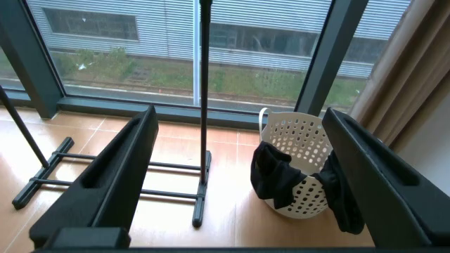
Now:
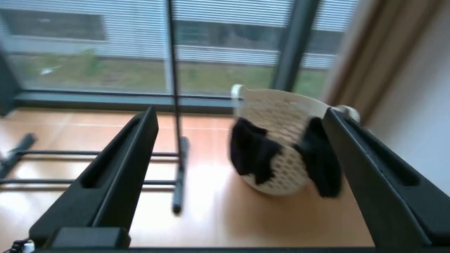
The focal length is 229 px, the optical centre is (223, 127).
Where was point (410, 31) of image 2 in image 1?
out of view
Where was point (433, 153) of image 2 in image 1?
out of view
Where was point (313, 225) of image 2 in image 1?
out of view
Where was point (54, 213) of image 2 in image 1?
on the gripper
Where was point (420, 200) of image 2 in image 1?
on the gripper
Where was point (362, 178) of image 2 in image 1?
on the gripper
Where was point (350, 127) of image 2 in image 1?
on the gripper
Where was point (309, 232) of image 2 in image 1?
out of view
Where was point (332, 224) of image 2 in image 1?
out of view
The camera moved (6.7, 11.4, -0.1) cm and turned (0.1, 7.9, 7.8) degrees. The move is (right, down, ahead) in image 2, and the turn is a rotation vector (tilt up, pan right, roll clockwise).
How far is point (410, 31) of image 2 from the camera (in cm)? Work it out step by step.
Match in image 1: out of view, so can't triangulate
Depth ≈ 88.1 cm
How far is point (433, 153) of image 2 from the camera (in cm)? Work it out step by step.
Match in image 1: out of view, so can't triangulate
Depth ≈ 87.8 cm
